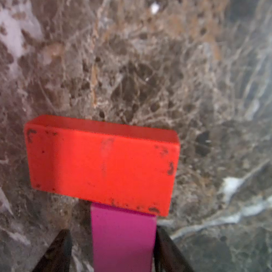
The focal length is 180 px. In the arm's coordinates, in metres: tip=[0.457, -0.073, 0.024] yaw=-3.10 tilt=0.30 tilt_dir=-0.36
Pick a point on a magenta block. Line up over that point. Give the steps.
Magenta block: pixel (123, 253)
Spot straight below the gripper: (111, 238)
Error right in the image ≈ 0.009 m
Error up in the image ≈ 0.004 m
Image right, in the arm's axes = (cos(yaw), sin(yaw)) = (cos(-3.10), sin(-3.10)) = (-0.999, -0.042)
Image up, in the arm's axes = (-sin(yaw), cos(yaw)) = (0.042, -0.999)
Move = error right × image right + error up × image up = 0.009 × (-0.999, -0.042) + 0.004 × (0.042, -0.999) = (-0.009, -0.004) m
Goal = tip + move = (0.457, -0.073) + (-0.009, -0.004) = (0.448, -0.077) m
Length of the move = √((-0.009)² + (-0.004)²) = 0.010 m
Lined up before moving (within 0.02 m)? 0.010 < 0.02, so yes
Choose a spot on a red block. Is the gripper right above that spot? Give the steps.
Red block: pixel (100, 166)
Spot straight below the gripper: (111, 238)
Error right in the image ≈ -0.002 m
Error up in the image ≈ 0.044 m
Image right, in the arm's axes = (cos(yaw), sin(yaw)) = (cos(-3.10), sin(-3.10)) = (-0.999, -0.042)
Image up, in the arm's axes = (-sin(yaw), cos(yaw)) = (0.042, -0.999)
Move = error right × image right + error up × image up = -0.002 × (-0.999, -0.042) + 0.044 × (0.042, -0.999) = (0.004, -0.044) m
Goal = tip + move = (0.457, -0.073) + (0.004, -0.044) = (0.461, -0.117) m
Length of the move = √(0.004² + (-0.044)²) = 0.044 m
Lined up (within 0.02 m)? 0.044 ≥ 0.02, so no
